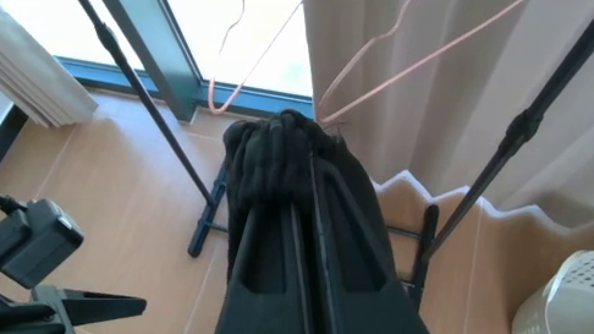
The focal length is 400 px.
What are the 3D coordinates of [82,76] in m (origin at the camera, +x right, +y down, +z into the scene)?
(-0.960, -0.406, 1.742)

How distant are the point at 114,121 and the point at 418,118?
130.3 centimetres

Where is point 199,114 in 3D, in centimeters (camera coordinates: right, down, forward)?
(-41.1, -22.1, 168.2)

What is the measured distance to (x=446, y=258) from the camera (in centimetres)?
132.4

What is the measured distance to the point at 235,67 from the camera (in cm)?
151.5

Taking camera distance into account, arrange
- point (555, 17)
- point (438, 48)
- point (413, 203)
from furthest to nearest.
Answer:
point (413, 203) > point (438, 48) > point (555, 17)

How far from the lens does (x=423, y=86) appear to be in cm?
98.8

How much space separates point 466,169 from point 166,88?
1.06 metres

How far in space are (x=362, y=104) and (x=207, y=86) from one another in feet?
2.66

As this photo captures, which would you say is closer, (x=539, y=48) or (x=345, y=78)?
(x=539, y=48)

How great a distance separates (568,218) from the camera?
1264mm

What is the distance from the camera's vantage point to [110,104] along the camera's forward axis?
1.79 meters

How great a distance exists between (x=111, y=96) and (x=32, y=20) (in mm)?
423

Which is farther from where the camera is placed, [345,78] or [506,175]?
[506,175]

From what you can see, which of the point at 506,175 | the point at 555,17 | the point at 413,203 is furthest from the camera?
the point at 413,203

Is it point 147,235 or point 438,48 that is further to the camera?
point 147,235

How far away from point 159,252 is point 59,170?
0.64m

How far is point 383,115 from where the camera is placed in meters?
1.06

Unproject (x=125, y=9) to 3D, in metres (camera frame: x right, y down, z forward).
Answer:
(-0.506, -0.465, 1.164)

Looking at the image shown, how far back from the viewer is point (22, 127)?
5.846 feet

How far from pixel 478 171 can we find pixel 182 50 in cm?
111.2

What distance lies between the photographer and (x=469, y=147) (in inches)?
43.14

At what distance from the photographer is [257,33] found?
1.31 metres
